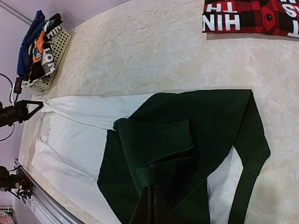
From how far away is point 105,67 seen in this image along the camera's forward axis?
0.408 metres

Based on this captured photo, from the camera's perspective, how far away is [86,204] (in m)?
0.307

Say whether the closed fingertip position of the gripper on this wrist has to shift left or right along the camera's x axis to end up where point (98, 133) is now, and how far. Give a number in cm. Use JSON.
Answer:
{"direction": "left", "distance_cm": 11.7}

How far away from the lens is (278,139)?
7.13 inches

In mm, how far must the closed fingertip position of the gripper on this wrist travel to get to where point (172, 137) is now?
154

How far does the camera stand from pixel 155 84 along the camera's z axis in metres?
0.312

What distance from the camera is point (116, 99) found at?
35.1 centimetres

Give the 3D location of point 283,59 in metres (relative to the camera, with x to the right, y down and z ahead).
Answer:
(0.233, -0.090, 0.202)

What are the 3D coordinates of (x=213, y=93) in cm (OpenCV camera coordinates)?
(10.2, -3.0, 24.4)

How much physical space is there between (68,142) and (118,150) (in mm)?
185

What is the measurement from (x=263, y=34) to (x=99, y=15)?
1.958 feet

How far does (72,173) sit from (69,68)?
37.5cm

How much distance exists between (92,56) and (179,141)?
0.388 meters

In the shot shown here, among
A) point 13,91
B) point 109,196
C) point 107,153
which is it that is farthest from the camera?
point 13,91

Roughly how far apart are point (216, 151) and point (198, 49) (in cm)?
19.7

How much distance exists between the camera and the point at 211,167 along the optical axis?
8.32 inches

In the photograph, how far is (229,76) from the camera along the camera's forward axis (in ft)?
0.808

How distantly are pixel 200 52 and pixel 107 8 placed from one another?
50.0cm

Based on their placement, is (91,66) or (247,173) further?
(91,66)

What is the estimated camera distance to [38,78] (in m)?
0.486

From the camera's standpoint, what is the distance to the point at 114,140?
0.315 m

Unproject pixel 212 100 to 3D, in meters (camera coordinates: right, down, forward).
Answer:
(0.098, -0.018, 0.238)

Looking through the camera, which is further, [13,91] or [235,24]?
[13,91]

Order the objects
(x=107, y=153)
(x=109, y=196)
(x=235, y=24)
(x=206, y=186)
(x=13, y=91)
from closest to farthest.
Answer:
(x=206, y=186)
(x=235, y=24)
(x=109, y=196)
(x=107, y=153)
(x=13, y=91)

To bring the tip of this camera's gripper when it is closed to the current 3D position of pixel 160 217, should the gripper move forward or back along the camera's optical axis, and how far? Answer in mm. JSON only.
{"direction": "back", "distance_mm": 33}

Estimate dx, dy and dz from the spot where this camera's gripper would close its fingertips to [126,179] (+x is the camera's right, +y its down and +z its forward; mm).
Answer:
(-44, 70, 175)
